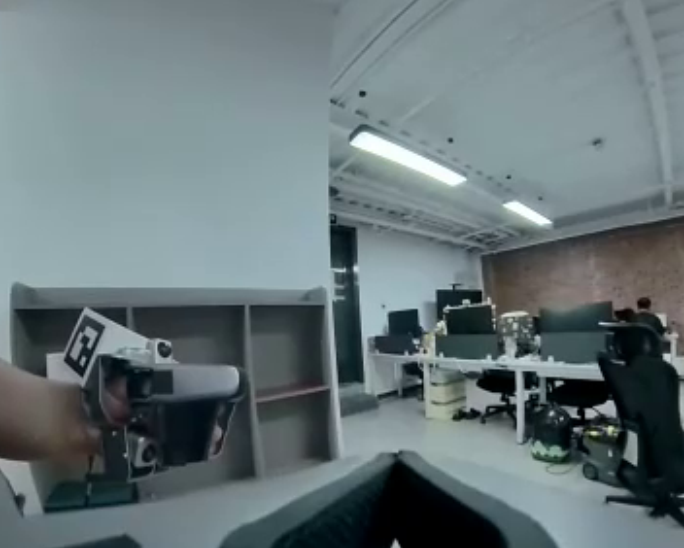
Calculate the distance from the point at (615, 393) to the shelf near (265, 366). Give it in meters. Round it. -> roughly 1.60 m
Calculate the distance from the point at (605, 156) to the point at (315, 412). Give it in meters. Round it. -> roughly 3.73 m
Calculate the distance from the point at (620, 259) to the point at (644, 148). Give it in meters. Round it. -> roughly 2.17 m
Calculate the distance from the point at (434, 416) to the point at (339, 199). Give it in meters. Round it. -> roughly 3.06 m
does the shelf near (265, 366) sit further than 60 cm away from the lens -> yes
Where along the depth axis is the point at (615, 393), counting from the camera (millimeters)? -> roughly 962 mm
